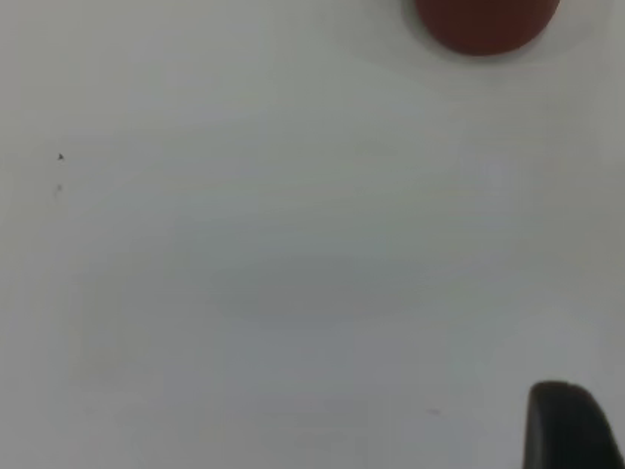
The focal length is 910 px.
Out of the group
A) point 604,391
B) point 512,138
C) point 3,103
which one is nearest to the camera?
point 604,391

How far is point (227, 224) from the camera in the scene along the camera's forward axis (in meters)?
0.54

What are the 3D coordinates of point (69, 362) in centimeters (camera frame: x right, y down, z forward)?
(-13.2, 7.0, 50.7)

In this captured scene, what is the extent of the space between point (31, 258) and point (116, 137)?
0.303 ft

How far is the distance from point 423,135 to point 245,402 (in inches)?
7.77

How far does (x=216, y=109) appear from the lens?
58.0 cm

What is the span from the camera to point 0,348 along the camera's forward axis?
0.51 meters

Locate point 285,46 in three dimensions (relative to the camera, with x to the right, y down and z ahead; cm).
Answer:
(-1.7, -12.3, 59.9)

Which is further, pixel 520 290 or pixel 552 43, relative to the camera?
pixel 552 43

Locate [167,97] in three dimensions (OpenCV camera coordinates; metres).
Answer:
(-0.092, -0.088, 0.587)

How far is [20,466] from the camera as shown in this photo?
482mm

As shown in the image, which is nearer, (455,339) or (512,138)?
(455,339)

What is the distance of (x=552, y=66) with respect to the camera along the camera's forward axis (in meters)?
0.58

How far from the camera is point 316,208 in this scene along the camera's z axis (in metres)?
0.54

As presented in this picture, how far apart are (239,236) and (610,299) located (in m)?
0.21

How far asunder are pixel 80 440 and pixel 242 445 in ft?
0.28

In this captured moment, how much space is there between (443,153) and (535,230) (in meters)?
0.07

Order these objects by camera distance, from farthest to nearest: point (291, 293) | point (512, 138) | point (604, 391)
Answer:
point (512, 138) → point (291, 293) → point (604, 391)

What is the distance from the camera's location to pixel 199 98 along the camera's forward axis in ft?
1.92

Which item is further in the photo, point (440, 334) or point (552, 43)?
point (552, 43)

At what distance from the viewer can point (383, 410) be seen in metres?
0.48

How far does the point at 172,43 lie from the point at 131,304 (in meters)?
0.19

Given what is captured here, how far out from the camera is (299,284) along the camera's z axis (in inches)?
20.42
